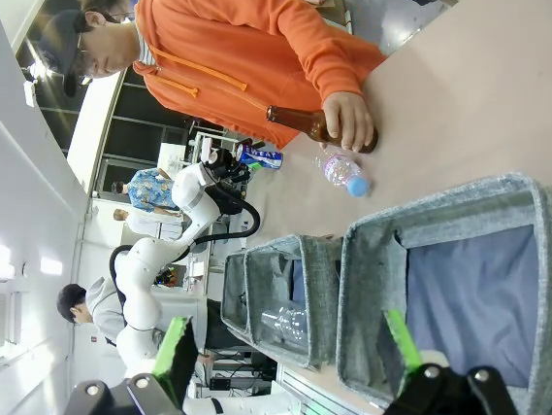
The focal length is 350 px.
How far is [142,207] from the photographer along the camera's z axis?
4341 millimetres

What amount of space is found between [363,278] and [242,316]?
0.712m

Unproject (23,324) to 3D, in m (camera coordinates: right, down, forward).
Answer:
(-2.788, 1.249, 2.986)

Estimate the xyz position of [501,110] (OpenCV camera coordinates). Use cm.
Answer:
(26.1, -11.5, 33.8)

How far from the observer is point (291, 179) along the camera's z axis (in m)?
0.931

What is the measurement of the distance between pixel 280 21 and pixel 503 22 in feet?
1.503

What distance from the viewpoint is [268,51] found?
776 mm

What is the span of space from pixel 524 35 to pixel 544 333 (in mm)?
328

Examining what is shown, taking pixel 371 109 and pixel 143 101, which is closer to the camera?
pixel 371 109

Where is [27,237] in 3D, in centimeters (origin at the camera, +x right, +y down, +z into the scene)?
(-268.1, 29.8, 309.8)

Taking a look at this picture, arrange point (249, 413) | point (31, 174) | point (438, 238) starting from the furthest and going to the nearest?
point (31, 174) → point (249, 413) → point (438, 238)

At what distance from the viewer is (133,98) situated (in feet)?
19.261

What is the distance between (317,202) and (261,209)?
0.400 metres

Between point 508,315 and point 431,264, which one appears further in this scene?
point 431,264

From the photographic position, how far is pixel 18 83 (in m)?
2.235

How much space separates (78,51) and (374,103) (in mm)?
694

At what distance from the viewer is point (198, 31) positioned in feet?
2.392

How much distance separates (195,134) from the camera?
5.734 m

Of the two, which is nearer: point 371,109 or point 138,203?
point 371,109

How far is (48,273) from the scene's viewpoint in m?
3.891

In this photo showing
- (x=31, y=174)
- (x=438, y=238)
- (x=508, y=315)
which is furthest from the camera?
(x=31, y=174)

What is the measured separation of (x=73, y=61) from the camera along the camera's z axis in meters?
0.698

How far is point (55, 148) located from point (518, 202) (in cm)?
443.0
